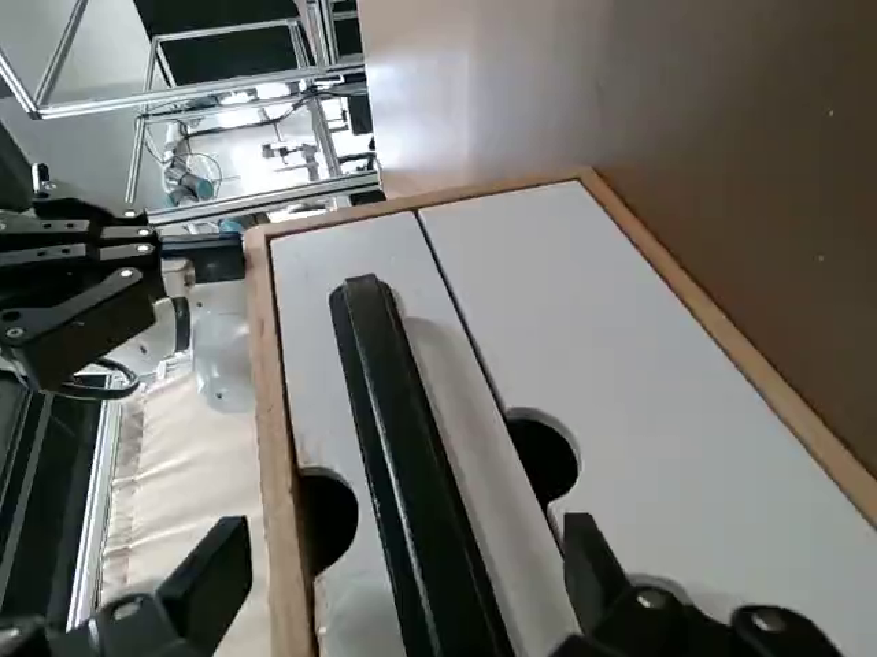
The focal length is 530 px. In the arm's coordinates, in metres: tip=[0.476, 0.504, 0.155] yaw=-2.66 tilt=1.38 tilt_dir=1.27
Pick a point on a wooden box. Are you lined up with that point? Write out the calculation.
Wooden box: pixel (282, 453)
Where the gripper would land if lowered straight down: (857, 390)
Error right in the picture ~ -0.046 m
Error up in the picture ~ -0.027 m
Picture right, in the arm's axes = (cos(yaw), sin(yaw)) = (cos(-2.66), sin(-2.66)) = (-0.886, -0.463)
Picture up, in the arm's axes = (-sin(yaw), cos(yaw)) = (0.463, -0.886)
Move = error right * picture right + error up * picture up = -0.046 * (-0.886, -0.463) + (-0.027) * (0.463, -0.886) = (0.028, 0.045) m
Target = tip + move = (0.476, 0.504) + (0.028, 0.045) = (0.504, 0.549) m
Distance to move = sqrt(0.028**2 + 0.045**2) = 0.053 m
Lined up (within 0.02 m)? 0.053 >= 0.02, so no
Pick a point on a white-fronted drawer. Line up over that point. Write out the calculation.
White-fronted drawer: pixel (326, 397)
Where the gripper would land if lowered straight down: (857, 390)
Error right in the picture ~ -0.066 m
Error up in the picture ~ -0.027 m
Picture right, in the arm's axes = (cos(yaw), sin(yaw)) = (cos(-2.66), sin(-2.66)) = (-0.886, -0.463)
Picture up, in the arm's axes = (-sin(yaw), cos(yaw)) = (0.463, -0.886)
Move = error right * picture right + error up * picture up = -0.066 * (-0.886, -0.463) + (-0.027) * (0.463, -0.886) = (0.046, 0.054) m
Target = tip + move = (0.476, 0.504) + (0.046, 0.054) = (0.522, 0.558) m
Distance to move = sqrt(0.046**2 + 0.054**2) = 0.071 m
Lined up already (within 0.02 m)? 0.071 >= 0.02, so no
